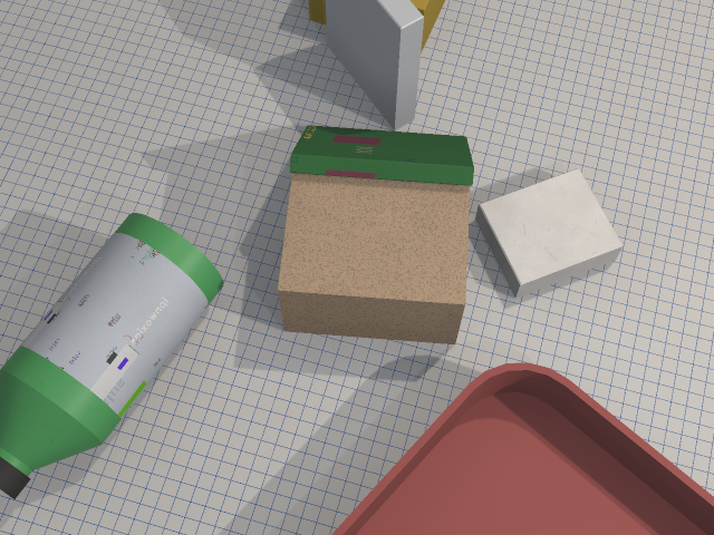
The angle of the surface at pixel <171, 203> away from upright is 90 degrees.
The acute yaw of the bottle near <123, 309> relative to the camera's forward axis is 33 degrees.
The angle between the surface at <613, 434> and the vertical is 0 degrees.
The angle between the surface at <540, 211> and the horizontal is 0 degrees.
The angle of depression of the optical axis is 65 degrees.
